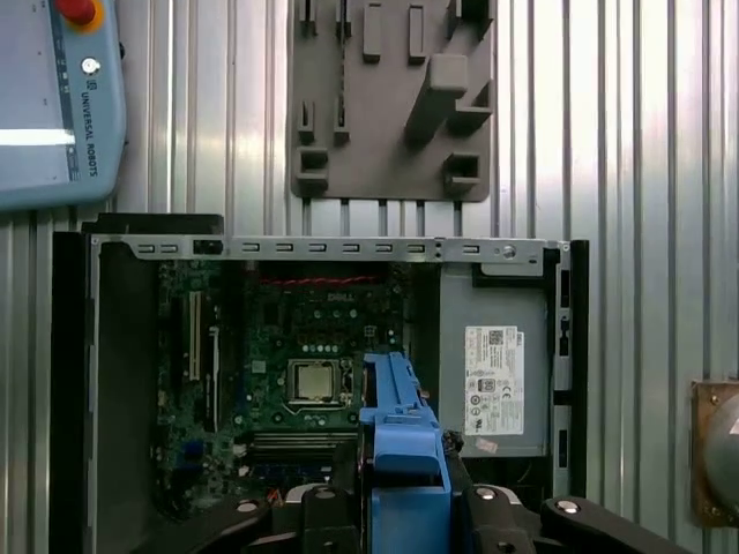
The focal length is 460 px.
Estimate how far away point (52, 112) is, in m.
0.43
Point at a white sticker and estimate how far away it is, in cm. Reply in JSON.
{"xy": [493, 374], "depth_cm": 32.4}
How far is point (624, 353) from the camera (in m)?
0.49
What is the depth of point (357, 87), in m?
0.47
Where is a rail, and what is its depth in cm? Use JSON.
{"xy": [398, 421], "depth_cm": 14.1}
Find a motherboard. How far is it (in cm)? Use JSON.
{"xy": [290, 359], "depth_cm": 45.5}
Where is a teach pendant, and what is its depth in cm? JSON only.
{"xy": [46, 94], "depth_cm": 42.6}
